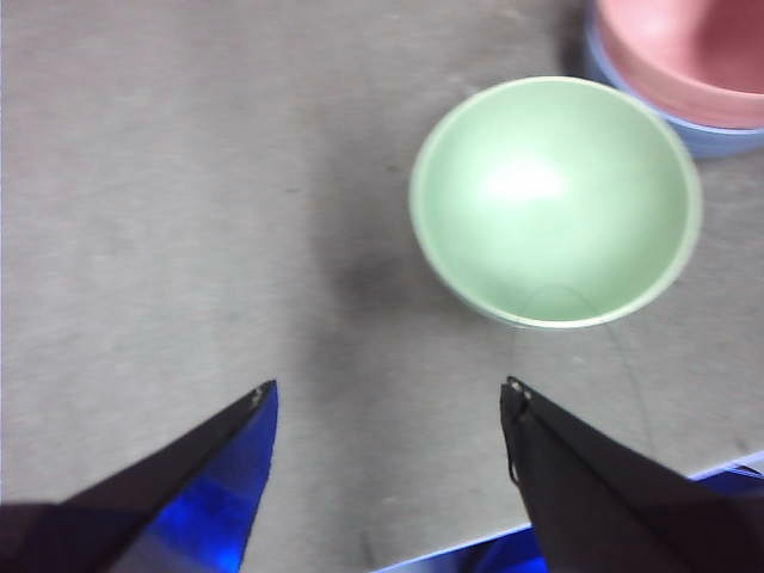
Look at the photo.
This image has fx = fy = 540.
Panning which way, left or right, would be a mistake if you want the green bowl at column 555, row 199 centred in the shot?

left

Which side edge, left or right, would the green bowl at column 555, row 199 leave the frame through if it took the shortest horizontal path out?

right

